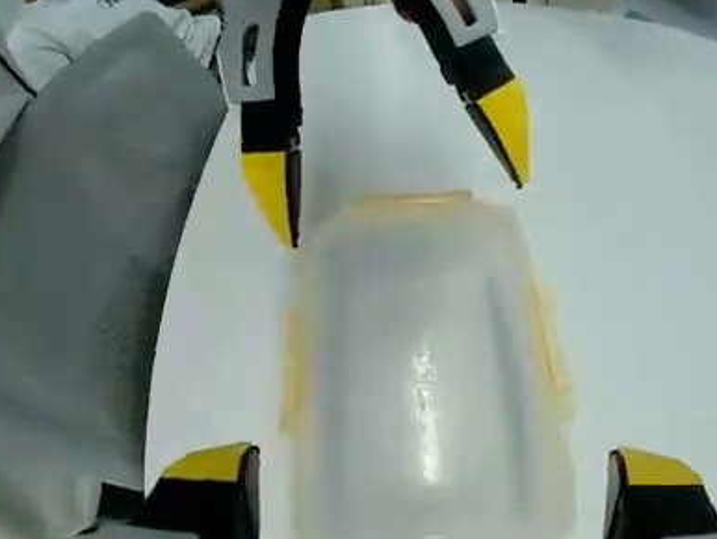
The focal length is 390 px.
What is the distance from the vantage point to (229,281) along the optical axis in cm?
28.2

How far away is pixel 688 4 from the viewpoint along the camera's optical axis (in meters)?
0.645

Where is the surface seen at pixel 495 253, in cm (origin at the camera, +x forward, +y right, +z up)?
(26.0, 9.4, 1.1)

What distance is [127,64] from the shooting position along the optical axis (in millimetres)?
310

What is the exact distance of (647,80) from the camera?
1.222 ft

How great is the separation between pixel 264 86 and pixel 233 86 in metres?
0.015

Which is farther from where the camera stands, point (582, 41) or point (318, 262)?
point (582, 41)

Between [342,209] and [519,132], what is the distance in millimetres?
174

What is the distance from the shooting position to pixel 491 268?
25.4 cm

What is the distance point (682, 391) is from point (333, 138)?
35.6 centimetres

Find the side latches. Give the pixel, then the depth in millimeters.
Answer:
(547, 344), 217 millimeters

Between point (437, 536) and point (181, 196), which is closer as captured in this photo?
point (437, 536)

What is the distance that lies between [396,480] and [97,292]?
255mm

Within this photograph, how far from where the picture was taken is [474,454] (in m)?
0.191

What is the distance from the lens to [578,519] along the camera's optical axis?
15.6 centimetres

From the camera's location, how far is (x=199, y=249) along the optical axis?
0.305m

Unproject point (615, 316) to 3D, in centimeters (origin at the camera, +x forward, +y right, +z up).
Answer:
(21.7, 16.8, -3.3)

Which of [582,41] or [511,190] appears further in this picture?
[582,41]
